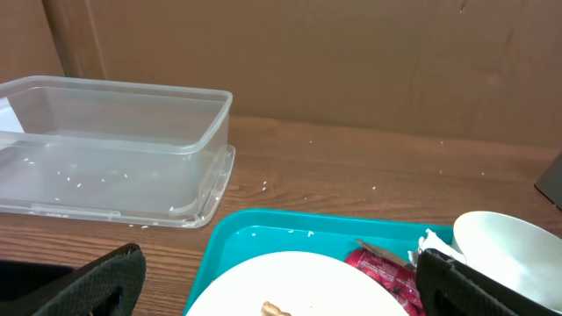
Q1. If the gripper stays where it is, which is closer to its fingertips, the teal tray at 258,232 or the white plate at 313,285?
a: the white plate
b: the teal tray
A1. a

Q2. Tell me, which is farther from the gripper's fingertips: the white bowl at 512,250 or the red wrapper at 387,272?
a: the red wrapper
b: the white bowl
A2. b

